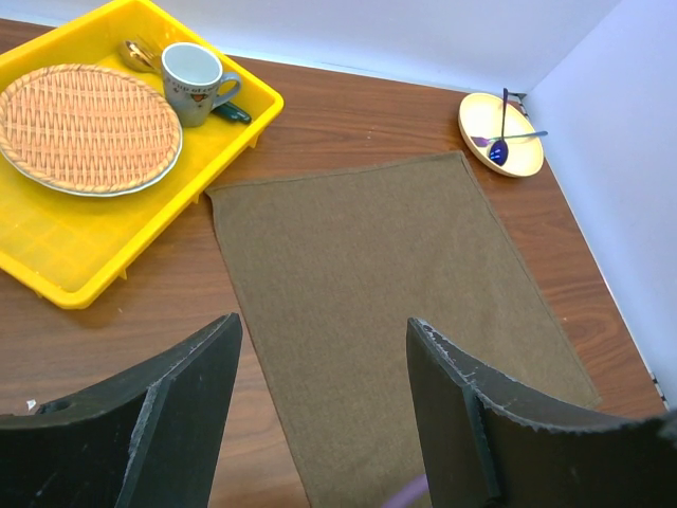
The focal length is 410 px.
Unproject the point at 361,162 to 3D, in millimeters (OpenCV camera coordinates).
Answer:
(25, -150, 652)

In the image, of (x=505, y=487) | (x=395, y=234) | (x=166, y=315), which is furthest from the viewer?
(x=395, y=234)

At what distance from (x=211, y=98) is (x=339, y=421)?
42.3 centimetres

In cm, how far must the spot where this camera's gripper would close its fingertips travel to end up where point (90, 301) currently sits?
32.8

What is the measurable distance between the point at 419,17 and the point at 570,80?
0.40 m

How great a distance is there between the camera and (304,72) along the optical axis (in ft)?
2.26

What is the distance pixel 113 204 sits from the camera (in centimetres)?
46.7

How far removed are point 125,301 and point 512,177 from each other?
0.69m

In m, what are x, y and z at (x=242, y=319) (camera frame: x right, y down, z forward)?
(-0.119, 0.071, 0.476)

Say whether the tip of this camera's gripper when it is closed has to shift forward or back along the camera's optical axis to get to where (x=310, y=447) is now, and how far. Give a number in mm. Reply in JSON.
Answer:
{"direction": "forward", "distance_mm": 297}

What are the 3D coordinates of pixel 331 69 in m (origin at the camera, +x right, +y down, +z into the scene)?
(-0.024, -0.334, 0.729)

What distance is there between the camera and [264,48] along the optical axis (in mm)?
676

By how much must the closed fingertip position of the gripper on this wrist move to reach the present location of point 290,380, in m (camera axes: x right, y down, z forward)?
(-0.054, 0.115, 0.319)

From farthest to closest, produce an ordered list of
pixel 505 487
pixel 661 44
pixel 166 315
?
pixel 661 44 → pixel 166 315 → pixel 505 487

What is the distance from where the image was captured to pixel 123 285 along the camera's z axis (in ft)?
1.45

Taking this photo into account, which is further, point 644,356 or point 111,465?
point 644,356

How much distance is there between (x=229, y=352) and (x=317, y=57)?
702 mm

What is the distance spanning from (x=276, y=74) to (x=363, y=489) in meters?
0.60

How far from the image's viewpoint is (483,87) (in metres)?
0.90

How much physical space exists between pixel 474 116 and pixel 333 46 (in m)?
0.30

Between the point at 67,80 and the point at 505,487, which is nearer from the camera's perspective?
the point at 505,487

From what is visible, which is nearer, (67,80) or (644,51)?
(67,80)

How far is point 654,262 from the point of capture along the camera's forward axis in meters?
0.75

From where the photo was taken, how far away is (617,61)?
79.1cm

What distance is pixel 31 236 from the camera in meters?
0.42

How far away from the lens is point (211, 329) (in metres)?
0.12

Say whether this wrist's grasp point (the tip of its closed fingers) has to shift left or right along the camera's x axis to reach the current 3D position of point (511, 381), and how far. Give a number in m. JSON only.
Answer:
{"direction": "right", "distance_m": 0.044}
